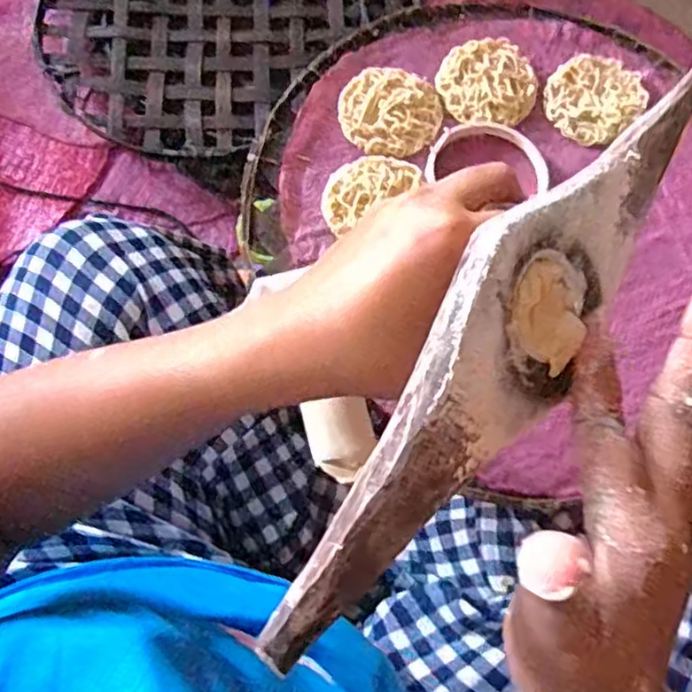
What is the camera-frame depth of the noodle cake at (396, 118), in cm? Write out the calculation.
Edge pixels: (337, 111), (443, 111)
Physical span across the line of sight ≈ 8.0 cm
Apparent span = 443 - 337 = 106 px
Focal length ≈ 690 px
Distance from the camera = focal length · physical span / apparent span = 690 · 8.0 / 106 = 52.1 cm
